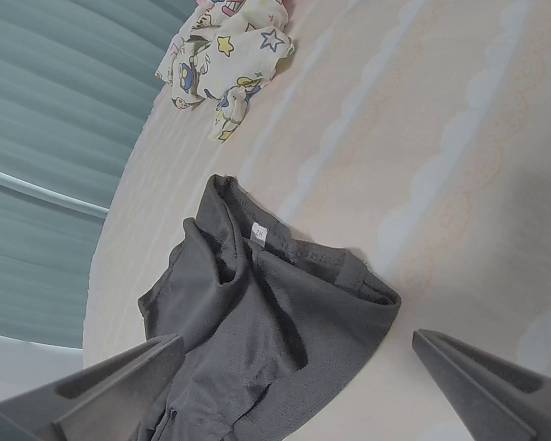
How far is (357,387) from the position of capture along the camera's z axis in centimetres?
10.3

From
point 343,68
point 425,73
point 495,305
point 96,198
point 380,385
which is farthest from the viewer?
point 96,198

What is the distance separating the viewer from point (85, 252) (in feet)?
5.29

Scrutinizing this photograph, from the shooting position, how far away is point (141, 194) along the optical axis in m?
0.59

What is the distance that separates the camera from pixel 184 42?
0.33m

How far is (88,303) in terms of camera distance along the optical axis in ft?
3.57

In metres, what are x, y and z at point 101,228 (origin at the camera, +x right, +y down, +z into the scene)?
(-1.232, 0.067, 1.588)

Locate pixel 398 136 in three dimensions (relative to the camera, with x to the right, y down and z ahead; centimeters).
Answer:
(6.7, -4.5, 12.4)

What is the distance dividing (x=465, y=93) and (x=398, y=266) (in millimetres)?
95

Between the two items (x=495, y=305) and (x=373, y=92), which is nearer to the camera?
(x=495, y=305)

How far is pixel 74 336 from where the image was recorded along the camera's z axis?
1887 millimetres

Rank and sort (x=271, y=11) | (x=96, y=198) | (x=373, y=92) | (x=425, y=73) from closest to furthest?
(x=425, y=73) < (x=373, y=92) < (x=271, y=11) < (x=96, y=198)

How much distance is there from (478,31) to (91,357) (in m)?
1.18

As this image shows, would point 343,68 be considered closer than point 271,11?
Yes

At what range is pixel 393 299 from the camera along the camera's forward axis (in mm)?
102

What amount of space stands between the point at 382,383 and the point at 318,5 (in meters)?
0.34

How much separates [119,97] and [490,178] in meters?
1.69

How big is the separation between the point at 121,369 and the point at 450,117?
168 mm

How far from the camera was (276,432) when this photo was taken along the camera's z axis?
119mm

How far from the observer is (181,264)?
0.805ft

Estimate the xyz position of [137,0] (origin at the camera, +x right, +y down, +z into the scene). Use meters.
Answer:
(-0.787, -1.203, 1.007)

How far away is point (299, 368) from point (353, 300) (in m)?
0.05

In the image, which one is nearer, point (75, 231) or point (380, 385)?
point (380, 385)
